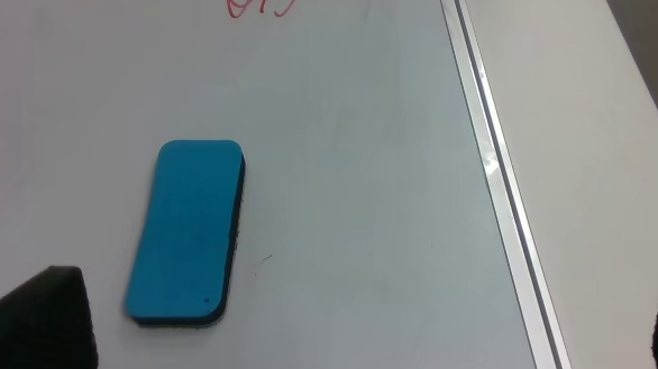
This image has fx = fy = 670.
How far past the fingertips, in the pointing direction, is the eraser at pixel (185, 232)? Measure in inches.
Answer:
10.2 inches along the approach axis.
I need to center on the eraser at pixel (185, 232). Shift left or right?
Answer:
Going by the photo, left.
